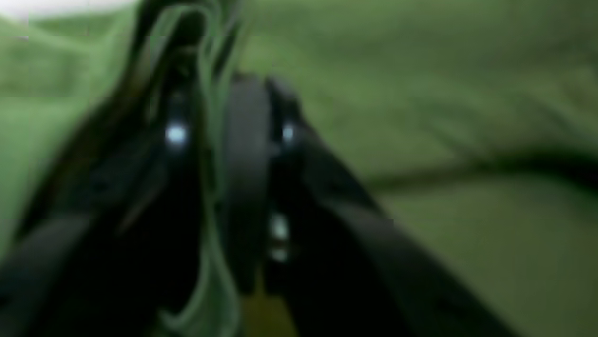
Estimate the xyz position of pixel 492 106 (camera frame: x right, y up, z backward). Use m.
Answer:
(0.078, 0.026, -0.224)

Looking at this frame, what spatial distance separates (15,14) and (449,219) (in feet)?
0.611

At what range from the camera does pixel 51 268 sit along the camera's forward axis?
0.066 m

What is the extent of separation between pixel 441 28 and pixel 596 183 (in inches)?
3.70

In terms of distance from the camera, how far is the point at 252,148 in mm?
99

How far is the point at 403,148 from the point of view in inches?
8.15

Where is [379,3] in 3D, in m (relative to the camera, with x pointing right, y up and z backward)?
(0.032, 0.067, -0.212)

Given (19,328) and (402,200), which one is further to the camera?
(402,200)

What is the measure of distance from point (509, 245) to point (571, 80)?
0.258 ft

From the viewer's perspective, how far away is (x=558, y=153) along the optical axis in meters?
0.232

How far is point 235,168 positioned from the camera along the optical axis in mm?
98

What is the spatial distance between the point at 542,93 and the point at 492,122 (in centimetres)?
2.9

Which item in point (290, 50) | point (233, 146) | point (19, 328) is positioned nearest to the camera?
point (19, 328)

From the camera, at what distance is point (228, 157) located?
9.8 cm

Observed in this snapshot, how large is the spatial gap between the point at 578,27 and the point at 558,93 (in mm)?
34

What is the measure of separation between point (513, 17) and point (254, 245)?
181 millimetres

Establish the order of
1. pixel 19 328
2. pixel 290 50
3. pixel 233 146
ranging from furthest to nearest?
pixel 290 50 → pixel 233 146 → pixel 19 328

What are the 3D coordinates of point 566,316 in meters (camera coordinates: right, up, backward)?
(0.103, -0.058, -0.224)

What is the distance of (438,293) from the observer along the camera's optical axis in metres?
0.070

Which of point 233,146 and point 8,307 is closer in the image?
point 8,307

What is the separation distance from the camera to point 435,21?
8.66 inches

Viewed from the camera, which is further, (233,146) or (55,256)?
(233,146)

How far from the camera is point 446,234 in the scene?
0.707ft
